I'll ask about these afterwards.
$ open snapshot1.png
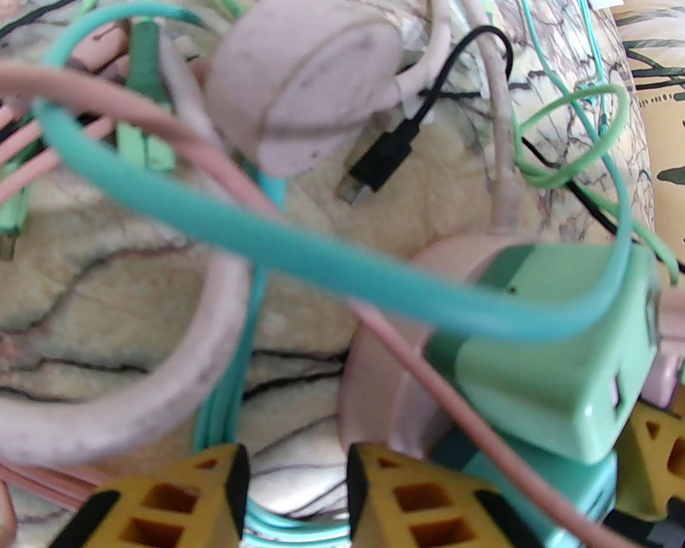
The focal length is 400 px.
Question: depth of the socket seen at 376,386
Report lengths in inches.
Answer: 3.8 in.

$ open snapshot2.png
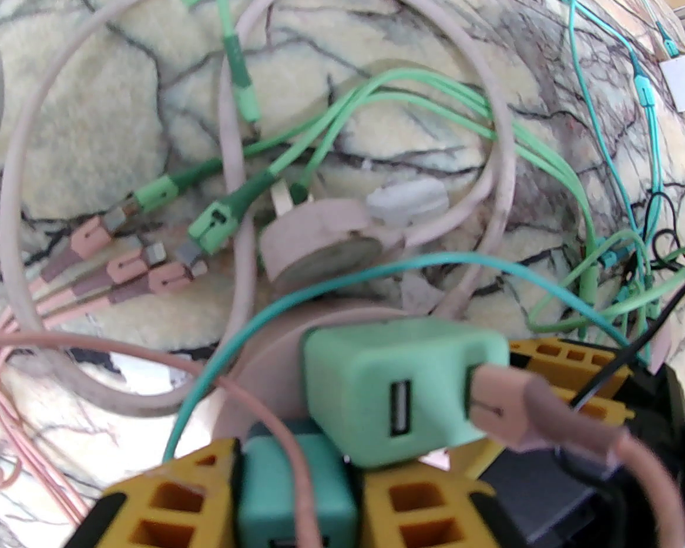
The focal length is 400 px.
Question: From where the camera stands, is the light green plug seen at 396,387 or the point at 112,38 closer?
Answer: The light green plug seen at 396,387.

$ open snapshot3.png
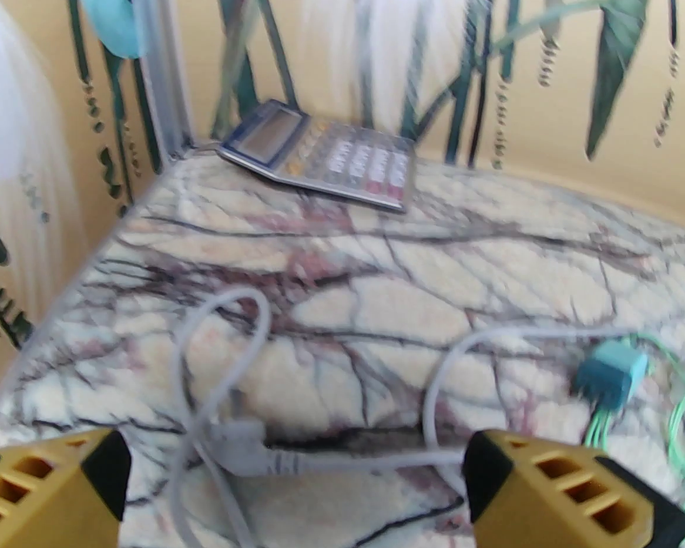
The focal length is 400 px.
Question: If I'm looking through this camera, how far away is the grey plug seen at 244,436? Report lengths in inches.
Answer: 6.6 in.

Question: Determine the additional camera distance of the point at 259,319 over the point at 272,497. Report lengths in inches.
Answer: 3.2 in.

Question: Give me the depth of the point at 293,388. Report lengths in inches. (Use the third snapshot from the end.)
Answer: 4.0 in.

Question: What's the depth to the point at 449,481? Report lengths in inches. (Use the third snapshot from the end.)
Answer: 2.7 in.

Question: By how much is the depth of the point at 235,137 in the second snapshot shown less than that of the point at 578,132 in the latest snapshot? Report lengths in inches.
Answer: 9.5 in.

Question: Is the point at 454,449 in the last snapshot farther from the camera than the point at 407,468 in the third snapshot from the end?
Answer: Yes.

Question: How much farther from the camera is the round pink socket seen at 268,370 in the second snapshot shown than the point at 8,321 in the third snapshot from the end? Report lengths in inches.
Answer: 1.9 in.

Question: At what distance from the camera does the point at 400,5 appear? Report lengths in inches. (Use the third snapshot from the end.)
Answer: 4.5 in.

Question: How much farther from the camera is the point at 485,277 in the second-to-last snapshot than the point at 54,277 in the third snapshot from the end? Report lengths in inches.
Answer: 3.9 in.

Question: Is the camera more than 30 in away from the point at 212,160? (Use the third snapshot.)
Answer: No.

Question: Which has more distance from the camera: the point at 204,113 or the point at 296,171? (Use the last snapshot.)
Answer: The point at 204,113.

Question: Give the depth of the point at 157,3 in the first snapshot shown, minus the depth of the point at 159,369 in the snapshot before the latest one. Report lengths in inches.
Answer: -2.9 in.

